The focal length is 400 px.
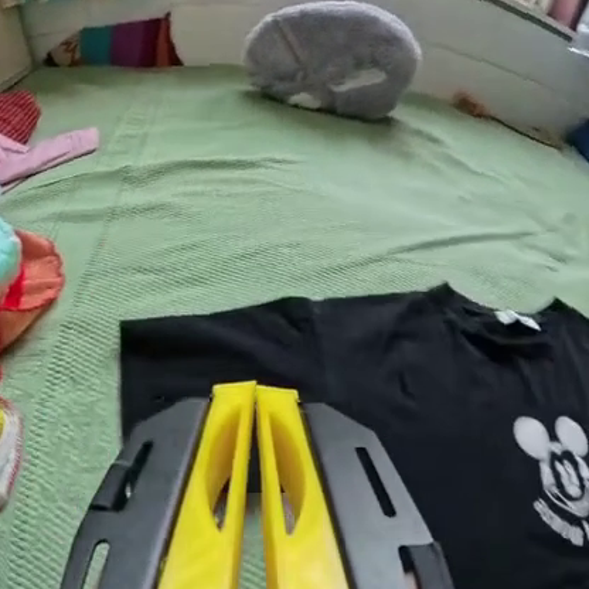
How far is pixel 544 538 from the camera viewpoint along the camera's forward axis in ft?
0.92

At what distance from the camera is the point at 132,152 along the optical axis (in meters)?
0.67

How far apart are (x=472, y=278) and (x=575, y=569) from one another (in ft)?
1.23

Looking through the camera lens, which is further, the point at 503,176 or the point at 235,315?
the point at 503,176

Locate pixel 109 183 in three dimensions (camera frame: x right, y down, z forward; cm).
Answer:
(-27.7, -18.6, 58.2)

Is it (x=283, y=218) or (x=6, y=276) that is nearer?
(x=6, y=276)

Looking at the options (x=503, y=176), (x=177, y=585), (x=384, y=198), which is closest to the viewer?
(x=177, y=585)

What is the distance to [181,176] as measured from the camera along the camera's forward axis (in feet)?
2.01

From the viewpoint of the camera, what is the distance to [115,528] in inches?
2.54

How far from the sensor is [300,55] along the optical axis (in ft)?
2.81

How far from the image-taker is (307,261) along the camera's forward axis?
483 mm

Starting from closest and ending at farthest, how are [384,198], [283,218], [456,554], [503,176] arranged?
[456,554] → [283,218] → [384,198] → [503,176]

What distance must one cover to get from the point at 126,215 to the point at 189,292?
184 mm

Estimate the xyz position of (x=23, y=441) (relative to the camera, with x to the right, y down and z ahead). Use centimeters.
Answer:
(-23.0, 11.1, 27.1)

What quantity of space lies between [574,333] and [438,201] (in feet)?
1.06

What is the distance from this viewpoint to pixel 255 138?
2.492 feet

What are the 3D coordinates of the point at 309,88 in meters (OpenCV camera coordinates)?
(0.041, -0.491, 0.909)

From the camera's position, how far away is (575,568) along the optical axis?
0.26m

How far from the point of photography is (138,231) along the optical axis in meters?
0.50

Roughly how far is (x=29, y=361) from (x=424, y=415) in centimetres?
38.3

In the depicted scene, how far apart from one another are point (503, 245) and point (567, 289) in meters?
0.12

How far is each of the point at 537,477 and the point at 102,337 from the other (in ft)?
1.49

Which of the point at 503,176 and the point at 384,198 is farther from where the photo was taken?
the point at 503,176
